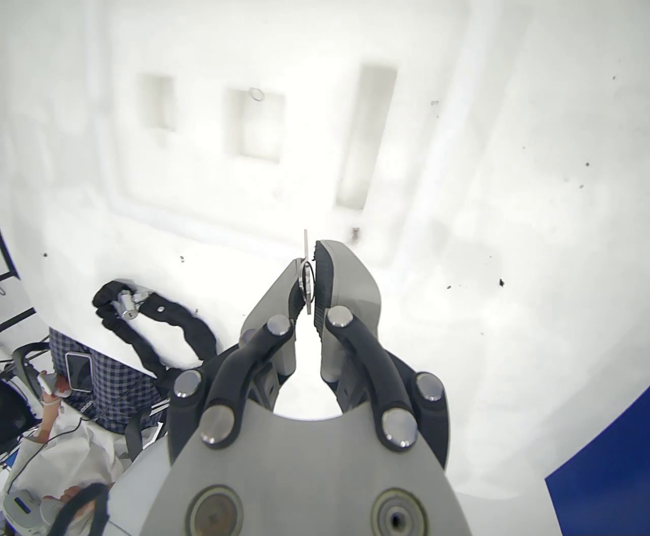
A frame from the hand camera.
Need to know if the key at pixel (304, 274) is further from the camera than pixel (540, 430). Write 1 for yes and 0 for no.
0
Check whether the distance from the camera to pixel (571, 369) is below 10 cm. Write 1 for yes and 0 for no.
0
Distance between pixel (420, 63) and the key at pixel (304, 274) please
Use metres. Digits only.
0.147
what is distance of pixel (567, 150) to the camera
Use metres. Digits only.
0.157
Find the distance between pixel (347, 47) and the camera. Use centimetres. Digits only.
15.0
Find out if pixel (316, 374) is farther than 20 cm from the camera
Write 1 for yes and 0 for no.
1
